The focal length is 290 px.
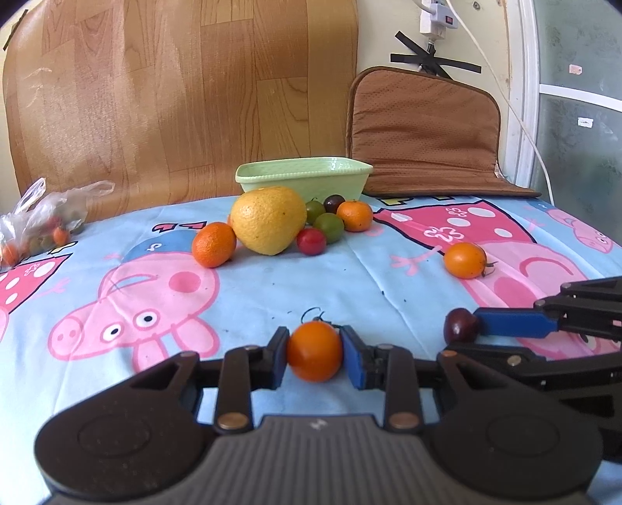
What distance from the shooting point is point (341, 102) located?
463 mm

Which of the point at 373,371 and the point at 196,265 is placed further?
the point at 196,265

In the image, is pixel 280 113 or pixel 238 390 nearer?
pixel 238 390

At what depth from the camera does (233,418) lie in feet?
0.194

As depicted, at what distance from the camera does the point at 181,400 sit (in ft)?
0.215

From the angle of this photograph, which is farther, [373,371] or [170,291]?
[170,291]

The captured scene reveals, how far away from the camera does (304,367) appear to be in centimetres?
13.5

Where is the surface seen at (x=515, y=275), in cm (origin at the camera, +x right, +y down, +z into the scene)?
(17.2, 0.7, 21.2)

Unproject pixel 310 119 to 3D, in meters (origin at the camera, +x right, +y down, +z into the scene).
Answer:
(-0.015, -0.265, 0.471)

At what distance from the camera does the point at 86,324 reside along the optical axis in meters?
0.173

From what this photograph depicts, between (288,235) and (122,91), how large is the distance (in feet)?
1.449

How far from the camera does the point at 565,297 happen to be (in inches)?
4.71

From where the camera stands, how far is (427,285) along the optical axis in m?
0.209

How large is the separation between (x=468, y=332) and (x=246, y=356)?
0.387 ft

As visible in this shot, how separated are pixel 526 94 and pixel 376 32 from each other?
1.240 ft

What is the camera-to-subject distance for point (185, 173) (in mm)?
468

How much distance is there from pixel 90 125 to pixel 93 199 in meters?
0.146
